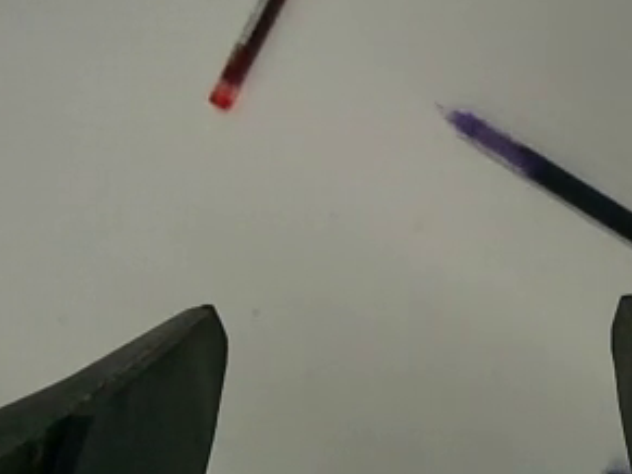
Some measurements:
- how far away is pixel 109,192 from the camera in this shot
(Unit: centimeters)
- ~40.6 cm
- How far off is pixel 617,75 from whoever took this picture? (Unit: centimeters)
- ~29.2 cm
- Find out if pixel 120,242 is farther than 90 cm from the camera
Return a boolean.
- false
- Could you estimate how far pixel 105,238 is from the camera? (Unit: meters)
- ~0.406 m
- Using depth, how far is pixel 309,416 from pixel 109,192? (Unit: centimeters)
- ~14.1 cm
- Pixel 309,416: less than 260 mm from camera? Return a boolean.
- false
